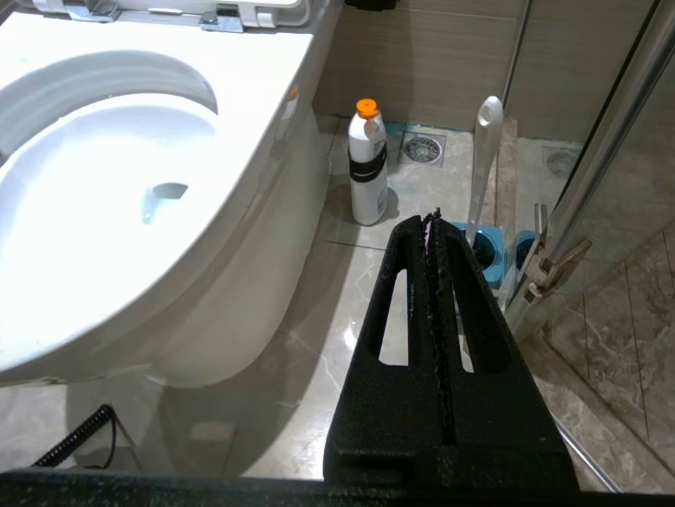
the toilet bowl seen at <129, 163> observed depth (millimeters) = 647
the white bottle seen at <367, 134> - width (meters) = 0.06
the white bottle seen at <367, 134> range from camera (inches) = 29
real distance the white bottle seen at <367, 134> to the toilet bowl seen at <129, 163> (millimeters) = 354
